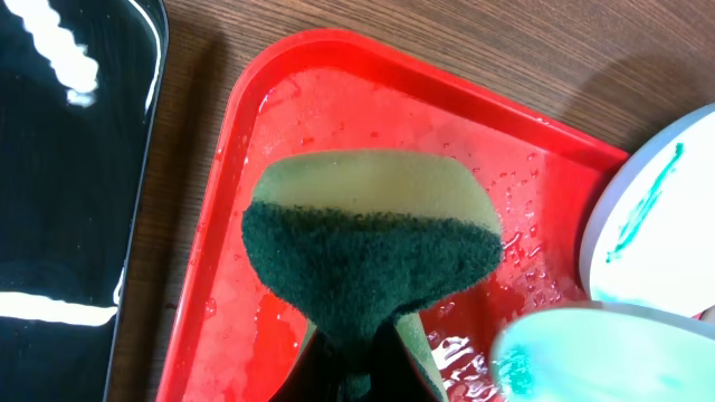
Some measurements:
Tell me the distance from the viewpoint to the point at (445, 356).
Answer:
252 mm.
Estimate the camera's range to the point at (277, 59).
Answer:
162 mm.
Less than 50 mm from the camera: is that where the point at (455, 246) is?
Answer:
No.
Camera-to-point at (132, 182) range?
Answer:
164 mm.
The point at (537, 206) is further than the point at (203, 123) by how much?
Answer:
70 mm.
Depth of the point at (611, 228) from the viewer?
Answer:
246 mm.
